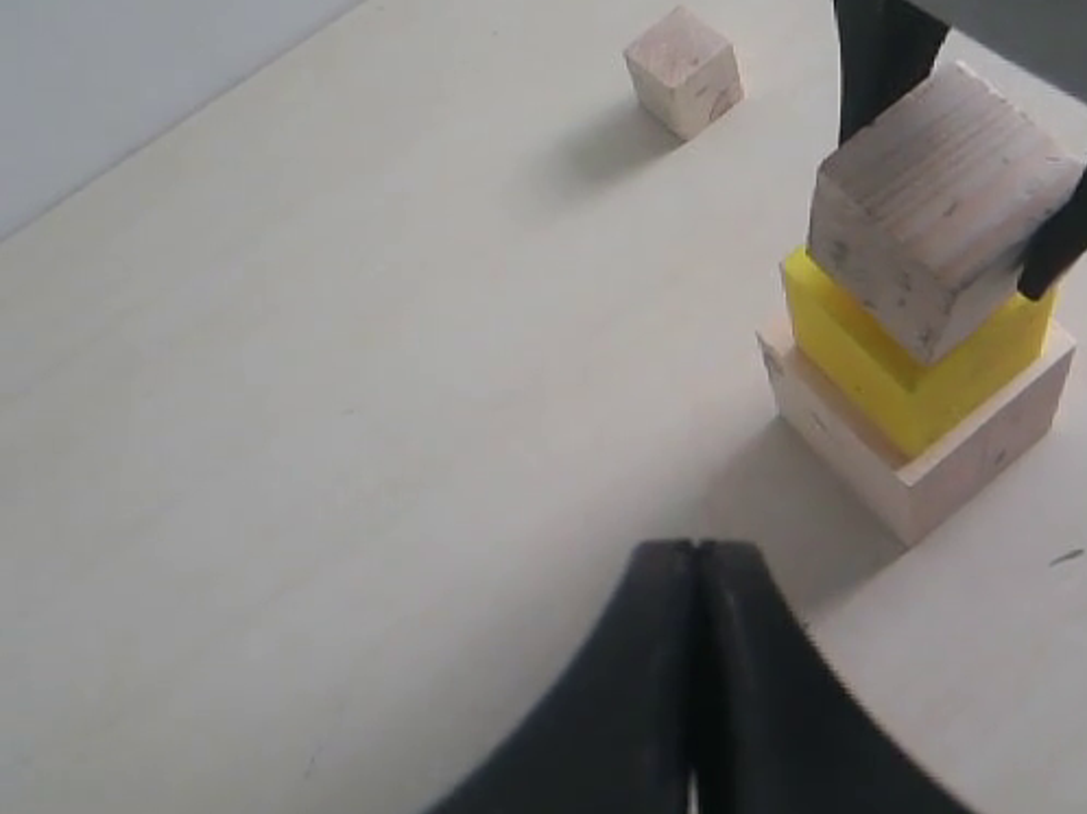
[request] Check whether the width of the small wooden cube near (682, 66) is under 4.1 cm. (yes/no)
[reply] no
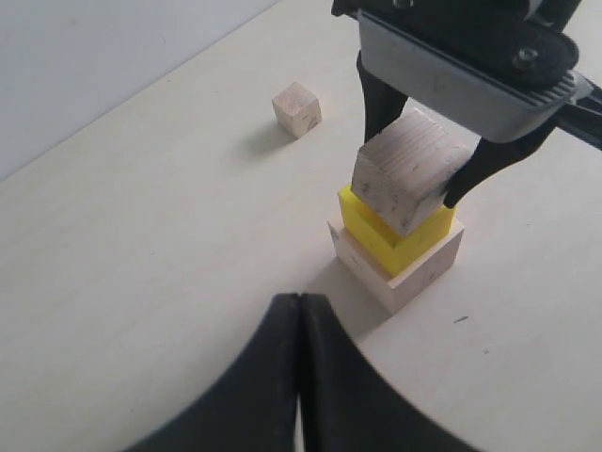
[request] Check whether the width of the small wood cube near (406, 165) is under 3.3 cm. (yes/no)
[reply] no
